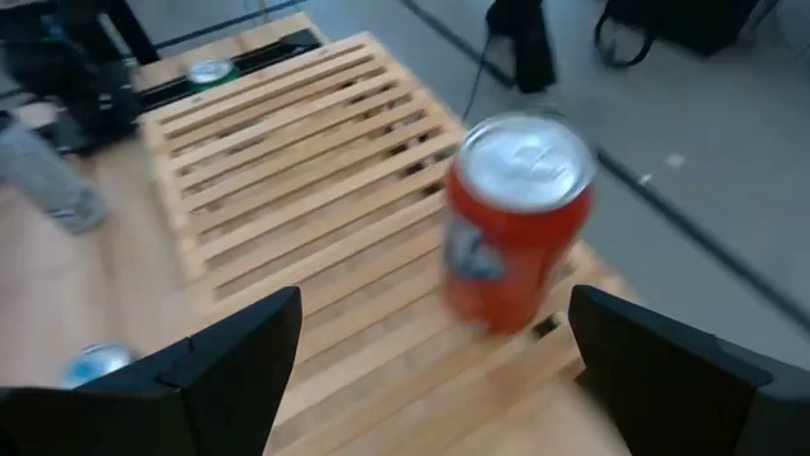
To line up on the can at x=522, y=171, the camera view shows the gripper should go up.
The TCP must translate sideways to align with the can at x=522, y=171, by 3.9cm to the right.
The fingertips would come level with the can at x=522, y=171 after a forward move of 7.2cm.
